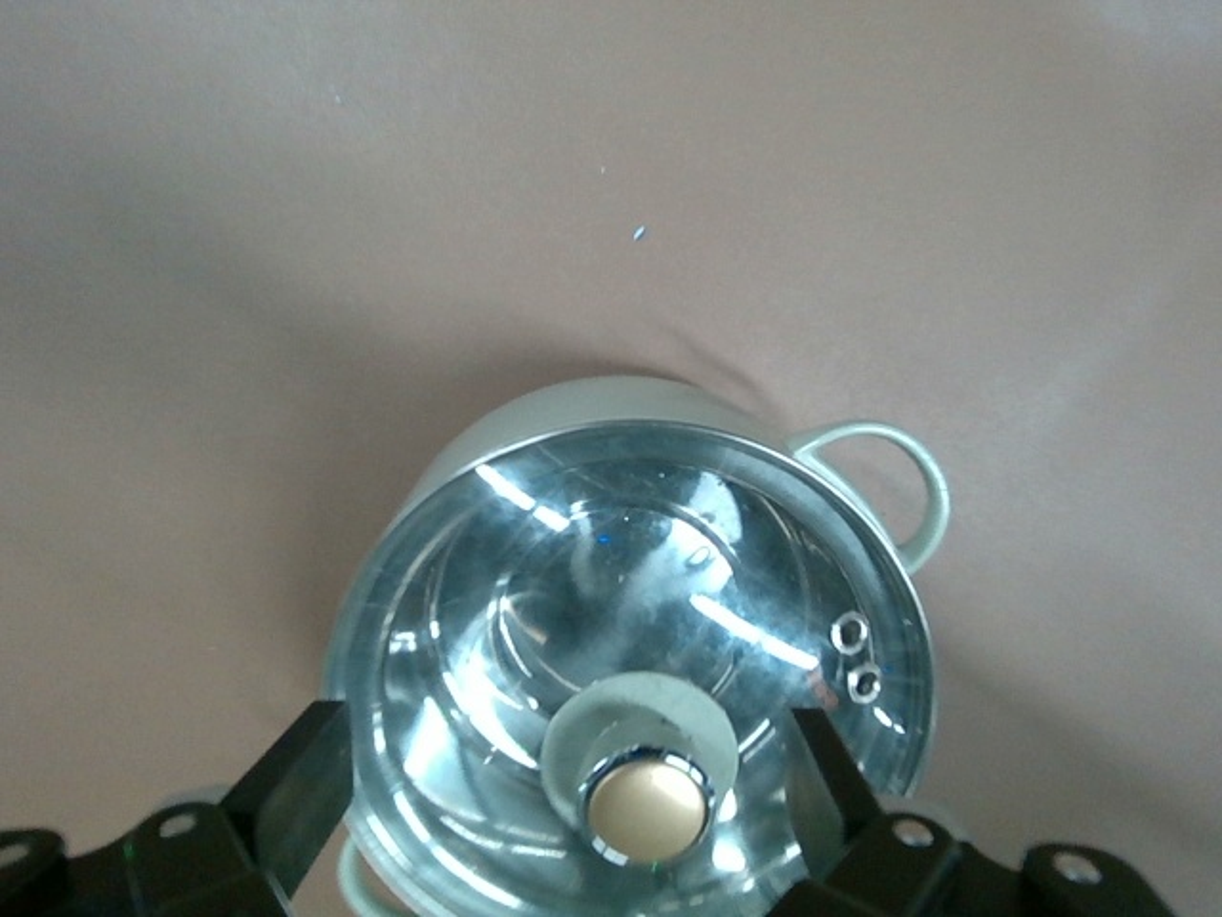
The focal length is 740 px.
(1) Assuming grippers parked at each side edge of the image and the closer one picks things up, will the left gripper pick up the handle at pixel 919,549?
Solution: No
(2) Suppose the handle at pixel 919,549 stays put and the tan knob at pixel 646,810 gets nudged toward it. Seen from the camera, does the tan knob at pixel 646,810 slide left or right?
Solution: Right
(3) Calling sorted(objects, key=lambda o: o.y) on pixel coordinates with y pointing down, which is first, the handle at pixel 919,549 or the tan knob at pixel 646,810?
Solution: The handle
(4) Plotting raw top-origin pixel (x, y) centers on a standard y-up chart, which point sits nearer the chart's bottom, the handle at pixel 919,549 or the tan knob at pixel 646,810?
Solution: The handle
